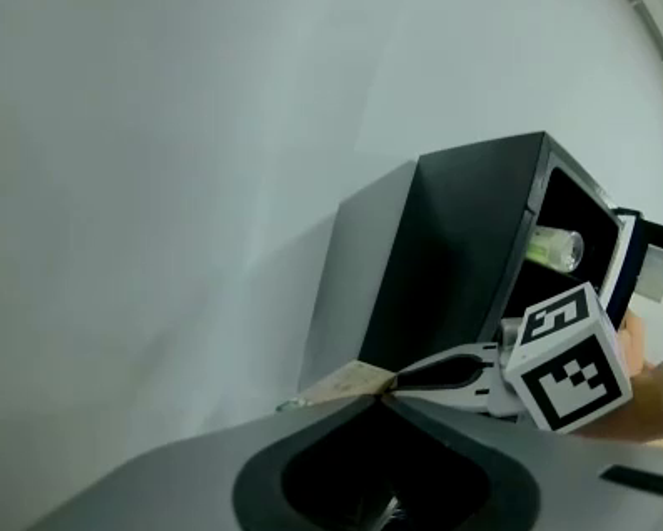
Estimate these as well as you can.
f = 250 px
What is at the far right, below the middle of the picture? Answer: It is part of a person's hand and arm.
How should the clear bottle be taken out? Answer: Grip gently, pull straight out
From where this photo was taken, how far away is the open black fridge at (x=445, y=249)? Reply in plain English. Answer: The depth of the open black fridge at (x=445, y=249) is 41.7 centimetres.
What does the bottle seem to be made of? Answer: Clear plastic or glass
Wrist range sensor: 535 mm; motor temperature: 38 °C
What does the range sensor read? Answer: The wrist range sensor reads 535 mm.
